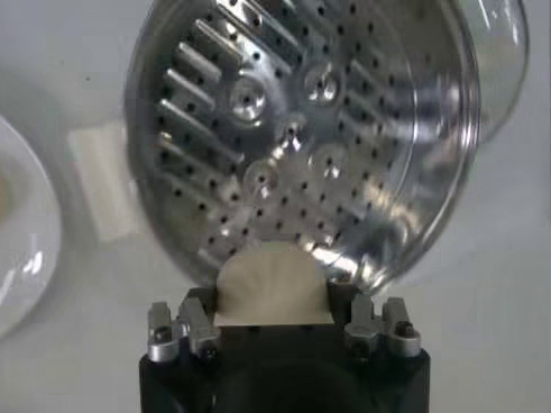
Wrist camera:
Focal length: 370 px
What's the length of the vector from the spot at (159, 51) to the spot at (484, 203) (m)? About 0.614 metres, straight-line.
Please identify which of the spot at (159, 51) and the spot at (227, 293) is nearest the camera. Looks like the spot at (227, 293).
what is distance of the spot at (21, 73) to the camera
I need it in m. I'd estimate 0.386 metres.
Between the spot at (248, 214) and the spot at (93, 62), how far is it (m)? ~0.252 metres
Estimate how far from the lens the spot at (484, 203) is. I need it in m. About 0.673 metres from the camera.
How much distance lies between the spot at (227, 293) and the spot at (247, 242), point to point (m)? Straight line: 0.138 metres.
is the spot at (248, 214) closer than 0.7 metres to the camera yes
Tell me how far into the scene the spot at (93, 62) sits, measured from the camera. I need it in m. 0.408 metres, roughly.
